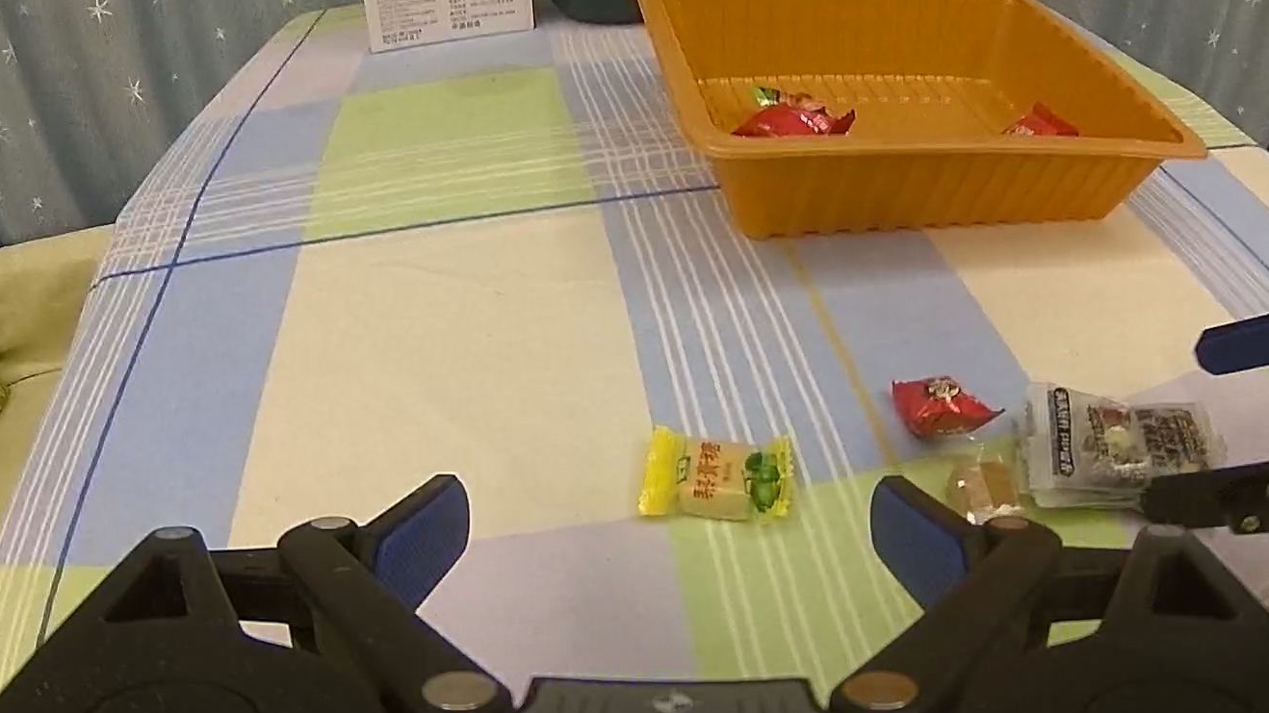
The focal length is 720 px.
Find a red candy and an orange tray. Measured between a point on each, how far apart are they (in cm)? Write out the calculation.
Red candy: at (940, 404), depth ≈ 22.2 cm
Orange tray: at (930, 196), depth ≈ 30.4 cm
Gap in the image plane ≈ 8.6 cm
Depth gap = 30.4 - 22.2 = 8.2 cm
Distance = √(gap in the image plane² + depth gap²) = √(8.6² + 8.2²) = 11.9 cm
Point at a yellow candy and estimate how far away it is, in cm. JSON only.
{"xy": [718, 476], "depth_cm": 21.1}
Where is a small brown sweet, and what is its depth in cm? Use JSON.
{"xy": [983, 491], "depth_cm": 20.5}
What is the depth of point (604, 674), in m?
0.174
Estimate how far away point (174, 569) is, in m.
0.075
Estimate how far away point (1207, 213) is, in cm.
35.3
